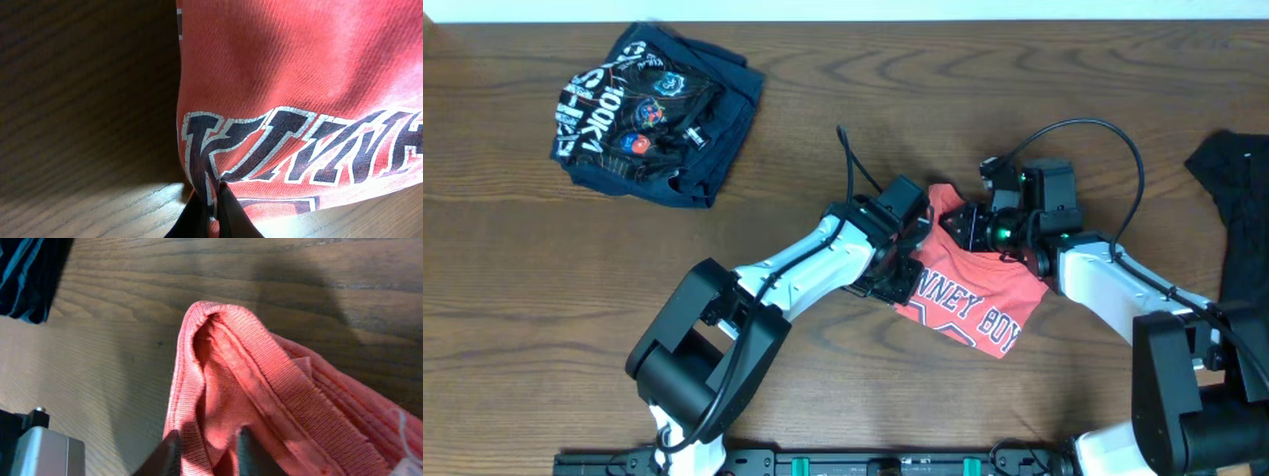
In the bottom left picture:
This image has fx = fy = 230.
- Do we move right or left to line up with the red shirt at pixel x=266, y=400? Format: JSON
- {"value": "right"}
